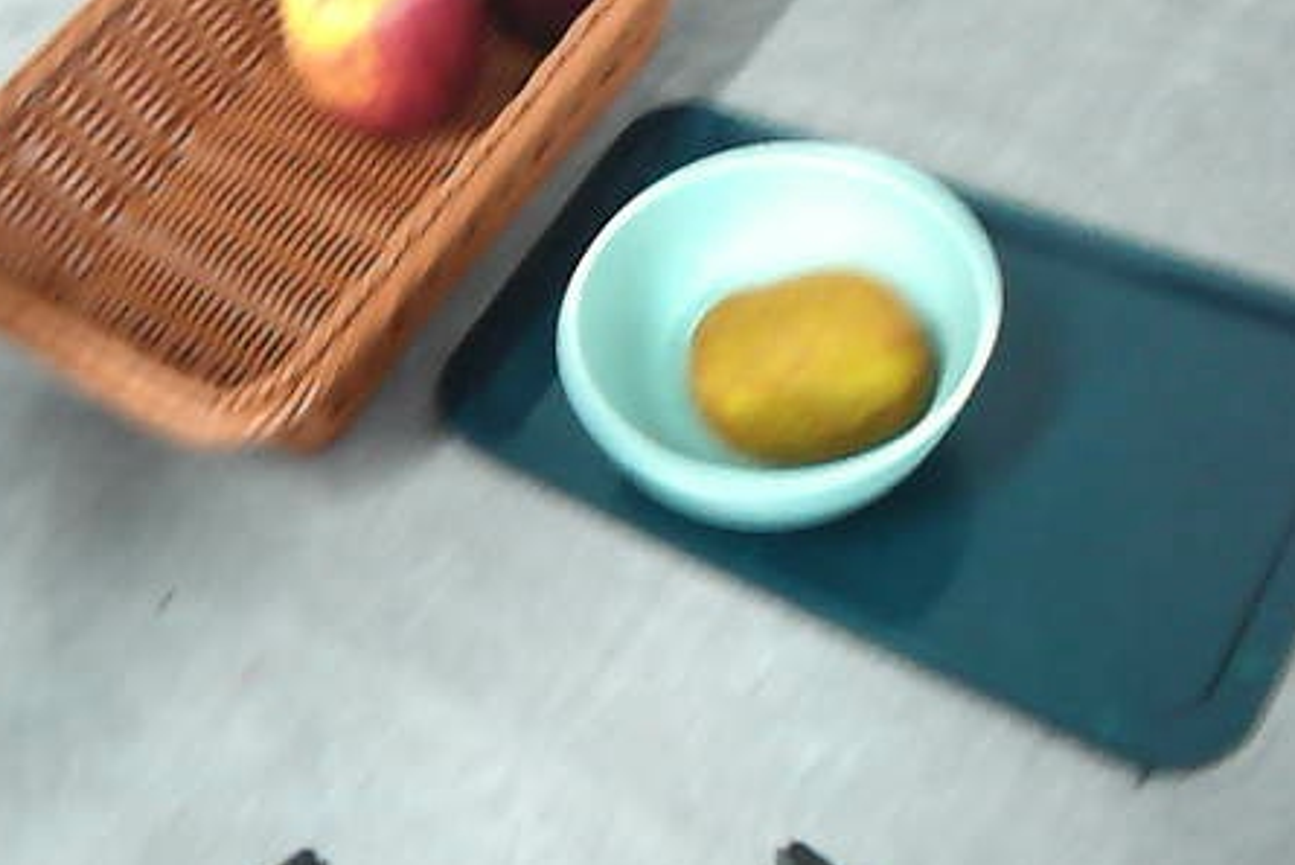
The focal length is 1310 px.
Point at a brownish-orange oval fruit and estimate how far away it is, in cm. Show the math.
Location: (813, 362)
Endpoints: (692, 402), (930, 333)
Apparent size = √((930 − 692)² + (402 − 333)²) = 248 px
Physical size ≈ 7.0 cm
Depth = focal length × physical size / apparent size = 1310 × 7.0 / 248 = 37.0 cm
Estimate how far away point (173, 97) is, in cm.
51.9
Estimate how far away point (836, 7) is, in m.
0.503
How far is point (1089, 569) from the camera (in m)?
0.377
